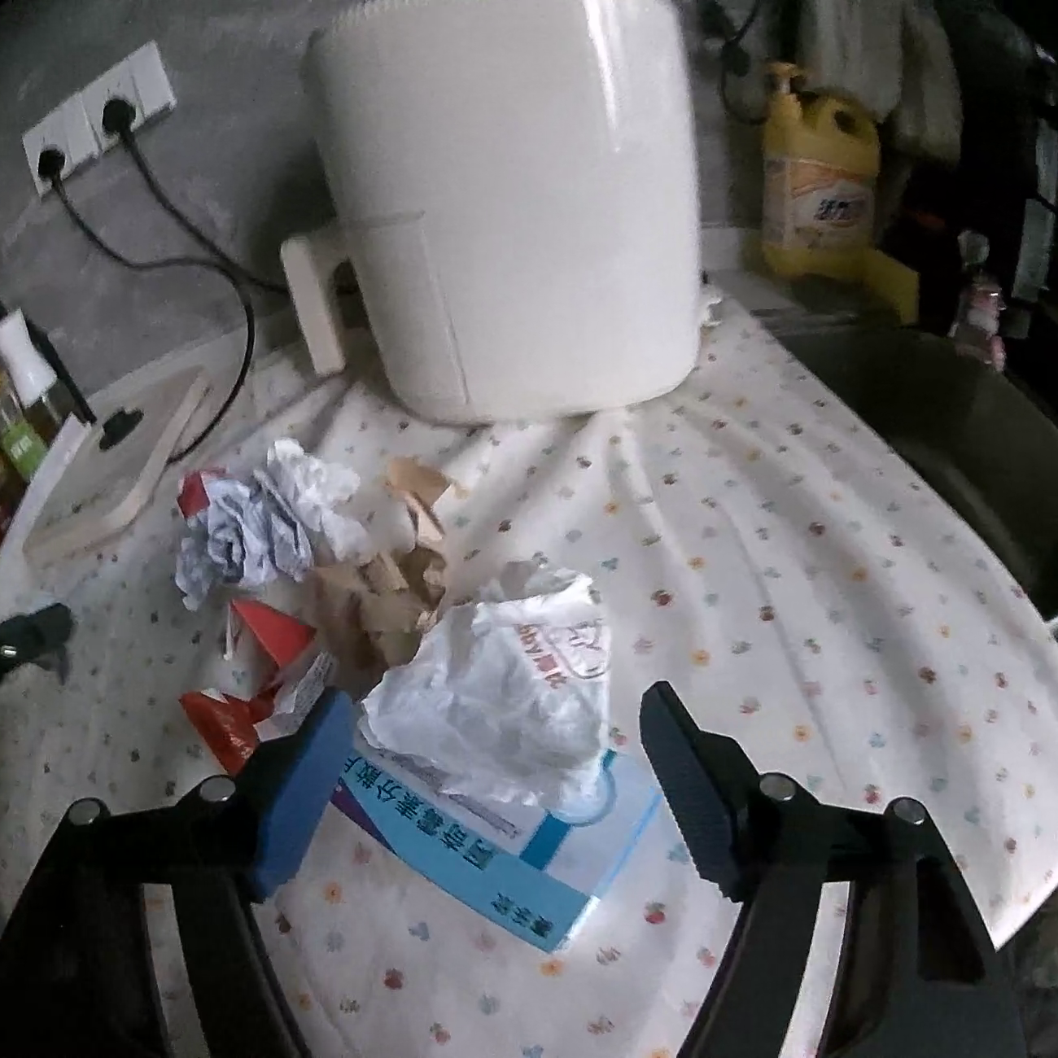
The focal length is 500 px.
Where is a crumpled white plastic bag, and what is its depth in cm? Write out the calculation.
Location: (510, 692)
Opposite edges: (407, 662), (610, 706)
Size in pixels = sqrt((610 - 407)^2 + (706 - 662)^2) = 208 px
Physical size: about 6.6 cm
Distance = focal length * physical size / size in pixels = 500 * 6.6 / 208 = 15.9 cm
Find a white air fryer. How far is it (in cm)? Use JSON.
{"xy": [510, 204], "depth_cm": 18.3}
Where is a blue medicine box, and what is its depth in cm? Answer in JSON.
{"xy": [494, 855], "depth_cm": 12.5}
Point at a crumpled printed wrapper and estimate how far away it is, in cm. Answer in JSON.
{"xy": [266, 522], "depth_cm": 20.4}
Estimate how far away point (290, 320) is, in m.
0.42
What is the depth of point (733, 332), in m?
0.31
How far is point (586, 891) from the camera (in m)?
0.11
